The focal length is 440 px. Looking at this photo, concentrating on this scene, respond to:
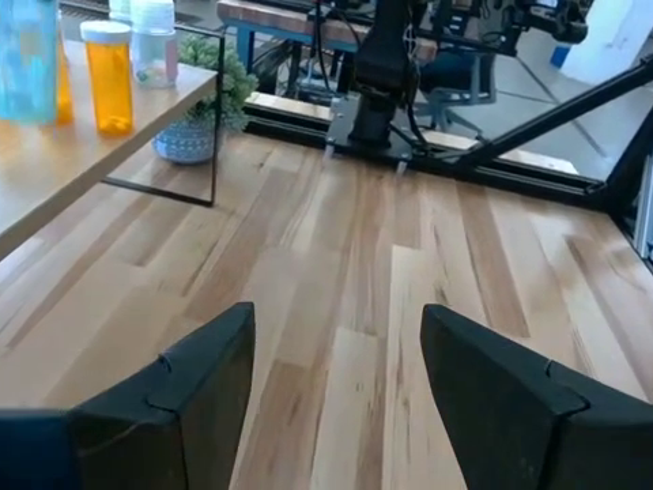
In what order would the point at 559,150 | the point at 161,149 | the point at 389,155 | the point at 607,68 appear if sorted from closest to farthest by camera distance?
the point at 161,149 → the point at 389,155 → the point at 559,150 → the point at 607,68

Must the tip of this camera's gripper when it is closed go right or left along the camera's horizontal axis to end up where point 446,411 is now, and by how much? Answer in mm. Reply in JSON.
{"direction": "right", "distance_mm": 20}

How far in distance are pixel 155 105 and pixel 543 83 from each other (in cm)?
428.4

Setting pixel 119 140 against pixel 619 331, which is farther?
pixel 619 331

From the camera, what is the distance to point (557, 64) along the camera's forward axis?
4.28m

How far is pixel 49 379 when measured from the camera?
0.946ft

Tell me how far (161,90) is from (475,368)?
1.120ft

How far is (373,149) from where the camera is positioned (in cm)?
64.4

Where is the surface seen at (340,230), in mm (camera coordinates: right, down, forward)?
(15, -16, 497)

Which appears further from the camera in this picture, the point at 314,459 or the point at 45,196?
the point at 314,459

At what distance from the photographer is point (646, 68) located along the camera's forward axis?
0.54 meters

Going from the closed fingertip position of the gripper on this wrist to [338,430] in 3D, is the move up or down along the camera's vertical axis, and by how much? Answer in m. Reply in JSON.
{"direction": "down", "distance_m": 0.107}

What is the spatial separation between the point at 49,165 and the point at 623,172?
681mm

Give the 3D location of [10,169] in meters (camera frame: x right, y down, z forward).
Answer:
(-0.165, -0.039, 0.220)

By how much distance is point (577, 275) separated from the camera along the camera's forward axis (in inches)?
19.98

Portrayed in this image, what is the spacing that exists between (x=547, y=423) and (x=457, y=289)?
0.40 meters

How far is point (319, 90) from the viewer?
2721 millimetres

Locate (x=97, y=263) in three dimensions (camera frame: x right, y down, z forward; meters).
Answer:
(-0.206, 0.016, 0.384)

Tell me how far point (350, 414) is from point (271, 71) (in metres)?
2.37

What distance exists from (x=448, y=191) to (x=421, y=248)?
16.3cm

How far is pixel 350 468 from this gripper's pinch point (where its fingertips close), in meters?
0.21

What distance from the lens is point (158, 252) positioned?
0.41m

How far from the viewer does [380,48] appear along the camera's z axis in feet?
1.87

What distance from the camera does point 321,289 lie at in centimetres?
41.2

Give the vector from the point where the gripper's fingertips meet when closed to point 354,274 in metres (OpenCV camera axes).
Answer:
(0.022, 0.009, 0.331)

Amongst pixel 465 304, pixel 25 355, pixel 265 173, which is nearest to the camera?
pixel 25 355

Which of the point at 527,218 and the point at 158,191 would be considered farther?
the point at 527,218
